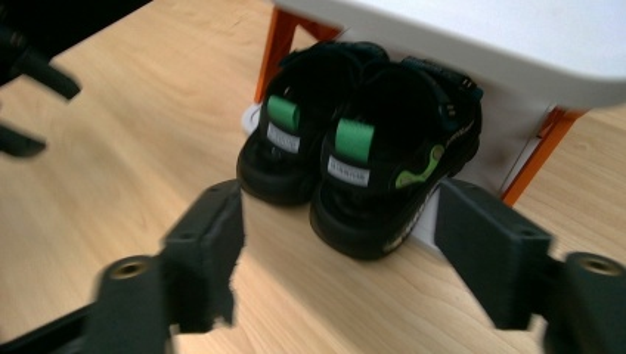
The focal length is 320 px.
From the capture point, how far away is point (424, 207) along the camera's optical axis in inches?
9.35

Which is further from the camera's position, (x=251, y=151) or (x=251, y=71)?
(x=251, y=71)

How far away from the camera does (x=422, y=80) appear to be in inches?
7.62

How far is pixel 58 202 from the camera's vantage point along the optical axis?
301 millimetres

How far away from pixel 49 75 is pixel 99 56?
0.200 meters

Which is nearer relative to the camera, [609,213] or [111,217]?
[609,213]

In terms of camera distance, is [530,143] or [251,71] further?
[251,71]

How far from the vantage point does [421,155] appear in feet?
0.639

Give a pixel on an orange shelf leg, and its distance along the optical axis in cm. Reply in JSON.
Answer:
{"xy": [276, 44], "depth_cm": 30.2}

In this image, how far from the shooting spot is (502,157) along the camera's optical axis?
0.267 meters

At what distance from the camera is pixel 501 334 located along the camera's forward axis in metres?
0.207

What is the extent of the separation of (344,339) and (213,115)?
250 mm

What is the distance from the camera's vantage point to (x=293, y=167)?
236 millimetres

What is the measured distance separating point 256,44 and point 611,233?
15.41 inches

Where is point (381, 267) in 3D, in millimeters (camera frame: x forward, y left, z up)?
(238, -51, -68)

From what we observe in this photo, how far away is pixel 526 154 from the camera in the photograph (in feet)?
0.875

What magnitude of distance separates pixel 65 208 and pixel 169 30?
0.893 ft

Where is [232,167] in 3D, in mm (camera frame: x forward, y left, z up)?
(302, 75, 9)
